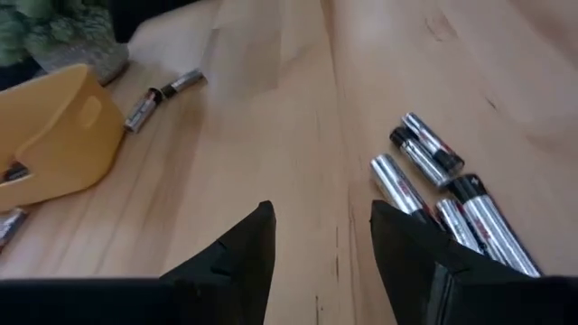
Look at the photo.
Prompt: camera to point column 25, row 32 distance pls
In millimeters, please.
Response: 276 millimeters

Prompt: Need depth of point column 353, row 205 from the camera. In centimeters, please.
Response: 15.5 centimeters

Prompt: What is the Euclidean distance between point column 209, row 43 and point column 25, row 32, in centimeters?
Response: 17.0 centimeters

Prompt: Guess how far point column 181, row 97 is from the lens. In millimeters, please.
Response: 280 millimeters

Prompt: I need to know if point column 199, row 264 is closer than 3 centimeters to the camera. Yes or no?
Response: No

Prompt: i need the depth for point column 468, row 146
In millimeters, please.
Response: 154 millimeters

